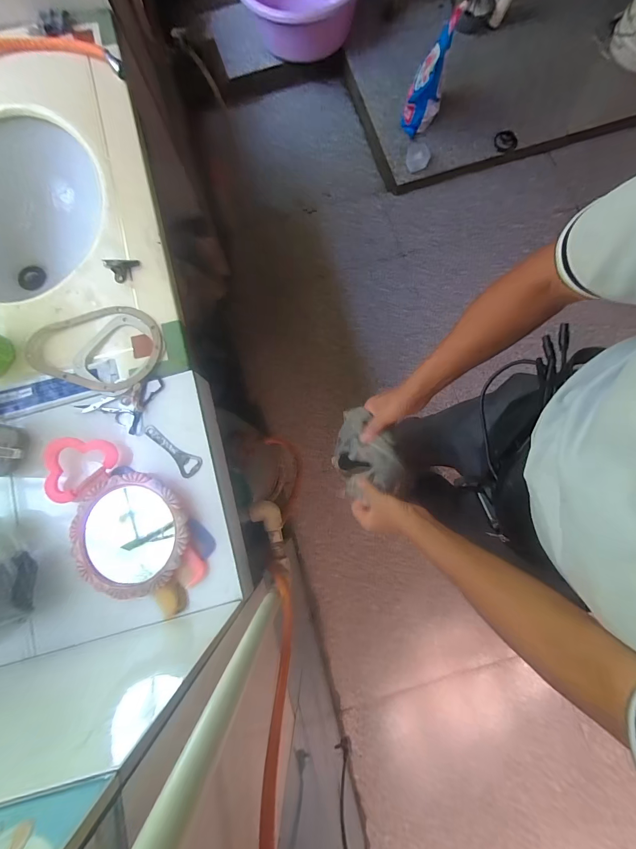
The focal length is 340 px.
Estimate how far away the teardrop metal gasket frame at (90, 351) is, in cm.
54.4
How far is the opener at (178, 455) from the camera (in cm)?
51.6
